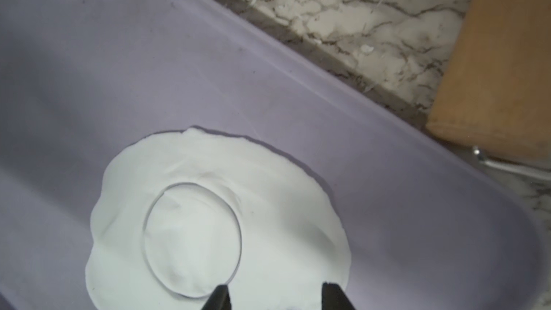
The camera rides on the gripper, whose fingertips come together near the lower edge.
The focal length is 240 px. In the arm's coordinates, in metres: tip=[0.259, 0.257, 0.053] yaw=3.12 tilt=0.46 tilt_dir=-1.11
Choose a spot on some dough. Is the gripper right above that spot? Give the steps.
Dough: pixel (163, 229)
Spot straight below the gripper: (289, 253)
Gap right in the image: about -0.081 m
Gap up in the image: about 0.006 m
Image right, in the arm's axes = (cos(yaw), sin(yaw)) = (cos(3.12), sin(3.12)) = (-1.000, 0.022)
Image up, in the arm's axes = (-sin(yaw), cos(yaw)) = (-0.022, -1.000)
Move = gap right * image right + gap up * image up = -0.081 * (-1.000, 0.022) + 0.006 * (-0.022, -1.000) = (0.081, -0.008) m
New position = tip + move = (0.259, 0.257) + (0.081, -0.008) = (0.340, 0.249) m
Length of the move = sqrt(0.081^2 + (-0.008)^2) = 0.081 m
Lined up (within 0.02 m)? 0.081 >= 0.02, so no
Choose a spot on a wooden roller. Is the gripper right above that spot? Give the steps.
Wooden roller: pixel (538, 19)
Spot straight below the gripper: (289, 253)
Gap right in the image: about 0.087 m
Gap up in the image: about 0.096 m
Image right, in the arm's axes = (cos(yaw), sin(yaw)) = (cos(3.12), sin(3.12)) = (-1.000, 0.022)
Image up, in the arm's axes = (-sin(yaw), cos(yaw)) = (-0.022, -1.000)
Move = gap right * image right + gap up * image up = 0.087 * (-1.000, 0.022) + 0.096 * (-0.022, -1.000) = (-0.089, -0.094) m
New position = tip + move = (0.259, 0.257) + (-0.089, -0.094) = (0.170, 0.163) m
Length of the move = sqrt((-0.089)^2 + (-0.094)^2) = 0.129 m
Lined up (within 0.02 m)? 0.129 >= 0.02, so no
